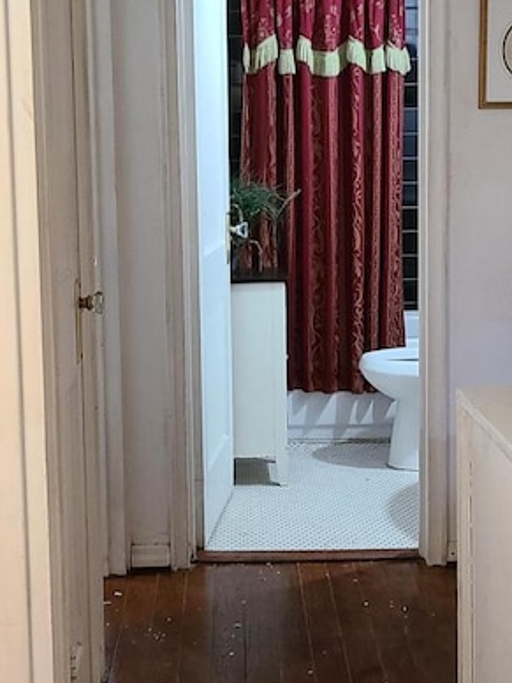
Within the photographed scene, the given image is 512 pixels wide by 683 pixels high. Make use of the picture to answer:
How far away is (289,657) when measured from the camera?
3188mm

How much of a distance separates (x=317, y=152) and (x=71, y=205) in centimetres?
267

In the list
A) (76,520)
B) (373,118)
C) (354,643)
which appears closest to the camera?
(76,520)

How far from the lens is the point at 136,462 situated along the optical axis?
3.80m

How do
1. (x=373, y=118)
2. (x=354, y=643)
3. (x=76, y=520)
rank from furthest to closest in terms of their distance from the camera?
(x=373, y=118) → (x=354, y=643) → (x=76, y=520)

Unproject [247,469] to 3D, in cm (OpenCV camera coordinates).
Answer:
(-4, 51, 492)

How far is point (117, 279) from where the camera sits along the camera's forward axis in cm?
370

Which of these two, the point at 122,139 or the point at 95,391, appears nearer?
the point at 95,391

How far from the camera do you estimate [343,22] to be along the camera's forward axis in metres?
5.08

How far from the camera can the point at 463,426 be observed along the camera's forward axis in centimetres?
270

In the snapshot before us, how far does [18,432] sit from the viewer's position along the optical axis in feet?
7.18

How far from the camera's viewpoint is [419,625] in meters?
3.36

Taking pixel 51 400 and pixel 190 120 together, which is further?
pixel 190 120

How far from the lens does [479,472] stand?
2.55 meters

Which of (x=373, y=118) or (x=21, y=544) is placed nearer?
(x=21, y=544)

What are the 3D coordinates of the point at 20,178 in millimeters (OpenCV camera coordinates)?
(-416, -287, 2143)

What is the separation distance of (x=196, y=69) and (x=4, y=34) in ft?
5.72

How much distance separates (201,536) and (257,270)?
1.41 metres

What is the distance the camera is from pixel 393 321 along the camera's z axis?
5264 millimetres

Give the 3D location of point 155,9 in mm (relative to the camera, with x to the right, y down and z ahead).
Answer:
(-298, -984, 3601)

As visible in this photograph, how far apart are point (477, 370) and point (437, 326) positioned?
0.20 metres

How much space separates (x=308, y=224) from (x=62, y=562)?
303 centimetres

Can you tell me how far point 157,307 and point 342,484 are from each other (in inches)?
52.7
